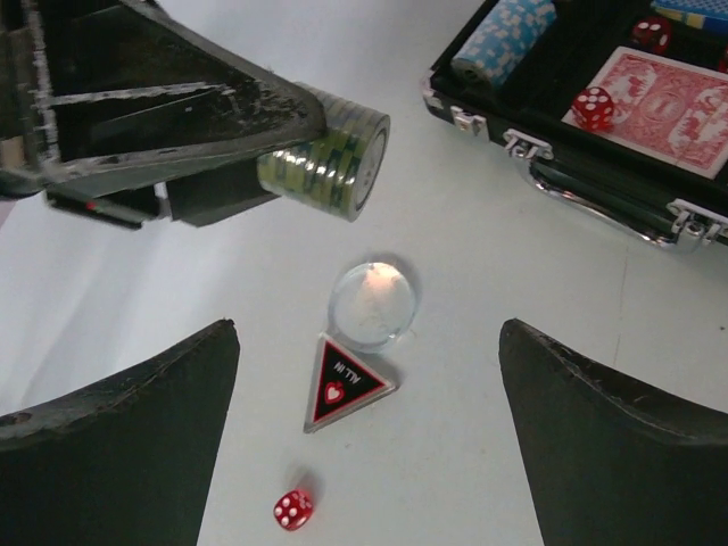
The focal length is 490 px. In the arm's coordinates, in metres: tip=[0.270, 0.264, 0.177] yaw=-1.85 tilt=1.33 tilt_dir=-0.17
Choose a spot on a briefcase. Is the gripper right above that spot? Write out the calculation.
Briefcase: pixel (677, 205)
Going straight down, the gripper lands at: (490, 410)
Error right in the image ≈ 0.114 m
Error up in the image ≈ 0.089 m
Image right, in the arm's axes = (cos(yaw), sin(yaw)) = (cos(-1.85), sin(-1.85)) = (-0.276, -0.961)
Image up, in the arm's axes = (-sin(yaw), cos(yaw)) = (0.961, -0.276)
Move = error right × image right + error up × image up = 0.114 × (-0.276, -0.961) + 0.089 × (0.961, -0.276) = (0.054, -0.134) m
Goal = tip + move = (0.270, 0.264) + (0.054, -0.134) = (0.324, 0.130) m
Length of the move = √(0.054² + (-0.134)²) = 0.144 m
Lined up (within 0.02 m)? 0.144 ≥ 0.02, so no
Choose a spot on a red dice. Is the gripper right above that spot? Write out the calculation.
Red dice: pixel (593, 107)
Going straight down, the gripper lands at: (490, 410)
Error right in the image ≈ 0.086 m
Error up in the image ≈ 0.156 m
Image right, in the arm's axes = (cos(yaw), sin(yaw)) = (cos(-1.85), sin(-1.85)) = (-0.276, -0.961)
Image up, in the arm's axes = (-sin(yaw), cos(yaw)) = (0.961, -0.276)
Move = error right × image right + error up × image up = 0.086 × (-0.276, -0.961) + 0.156 × (0.961, -0.276) = (0.126, -0.126) m
Goal = tip + move = (0.270, 0.264) + (0.126, -0.126) = (0.396, 0.138) m
Length of the move = √(0.126² + (-0.126)²) = 0.178 m
Lined up (within 0.02 m)? 0.178 ≥ 0.02, so no
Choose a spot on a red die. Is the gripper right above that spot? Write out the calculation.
Red die: pixel (653, 29)
Going straight down, the gripper lands at: (490, 410)
Error right in the image ≈ 0.132 m
Error up in the image ≈ 0.216 m
Image right, in the arm's axes = (cos(yaw), sin(yaw)) = (cos(-1.85), sin(-1.85)) = (-0.276, -0.961)
Image up, in the arm's axes = (-sin(yaw), cos(yaw)) = (0.961, -0.276)
Move = error right × image right + error up × image up = 0.132 × (-0.276, -0.961) + 0.216 × (0.961, -0.276) = (0.171, -0.186) m
Goal = tip + move = (0.270, 0.264) + (0.171, -0.186) = (0.441, 0.078) m
Length of the move = √(0.171² + (-0.186)²) = 0.253 m
Lined up (within 0.02 m)? 0.253 ≥ 0.02, so no
